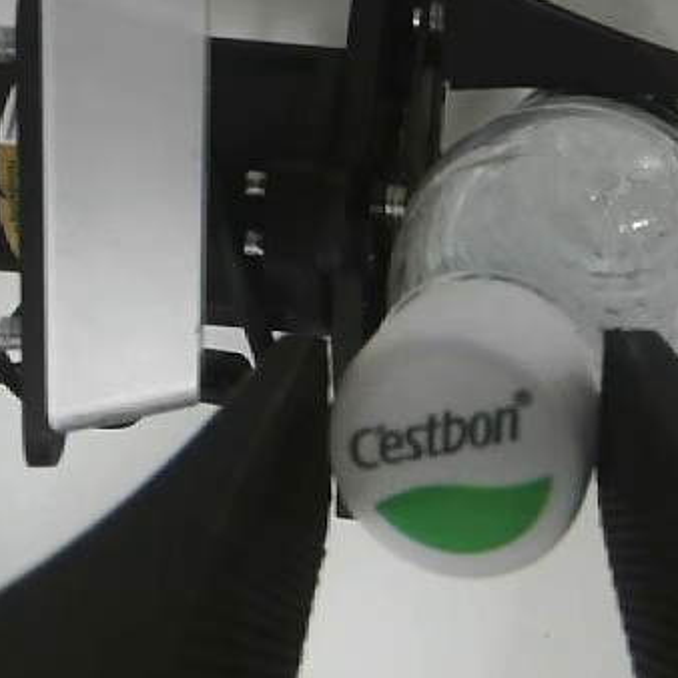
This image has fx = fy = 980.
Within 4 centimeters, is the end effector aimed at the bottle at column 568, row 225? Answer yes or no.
Yes.
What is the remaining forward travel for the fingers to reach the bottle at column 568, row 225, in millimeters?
43 millimeters.
